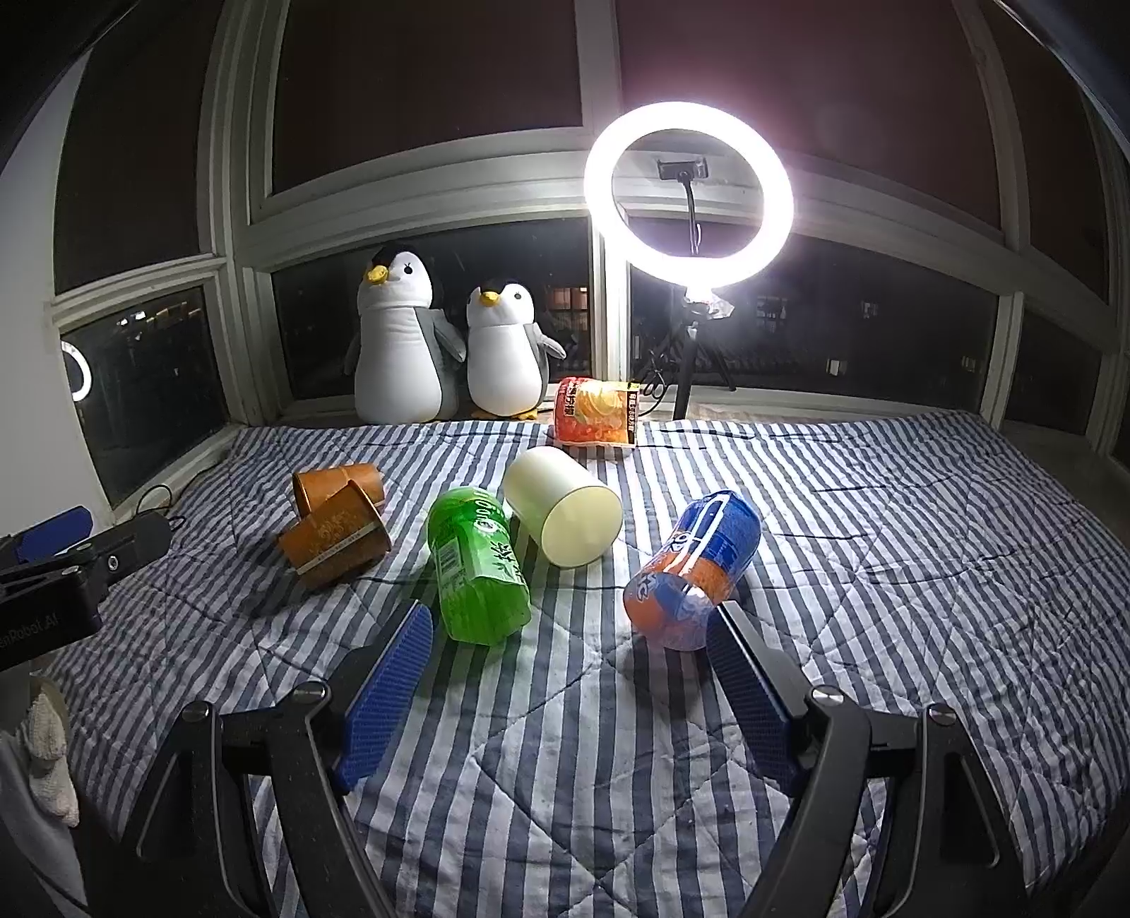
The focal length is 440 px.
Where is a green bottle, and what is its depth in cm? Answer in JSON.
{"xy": [484, 594], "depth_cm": 26.7}
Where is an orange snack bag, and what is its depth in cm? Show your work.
Position in the image: (594, 412)
Edges: (554, 410), (637, 413)
Span in the image = √((637 − 554)² + (413 − 410)²) = 83 px
True span ≈ 9.7 cm
Distance from the camera = focal length × true span ÷ span in the image = 440 × 9.7 ÷ 83 = 51.4 cm
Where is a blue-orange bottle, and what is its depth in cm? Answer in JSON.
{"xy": [696, 568], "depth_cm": 26.0}
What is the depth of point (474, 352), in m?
0.635
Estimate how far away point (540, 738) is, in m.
0.223
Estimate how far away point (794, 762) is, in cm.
6.1
